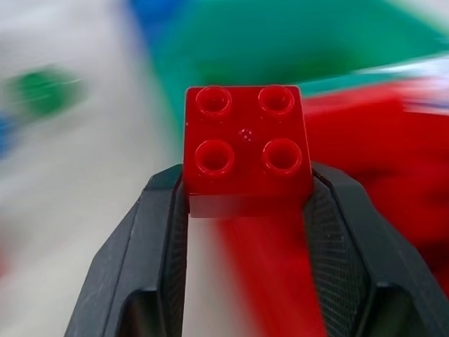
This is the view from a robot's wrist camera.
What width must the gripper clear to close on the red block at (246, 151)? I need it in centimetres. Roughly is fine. About 3 cm
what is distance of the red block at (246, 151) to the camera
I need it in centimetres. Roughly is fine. About 9 cm
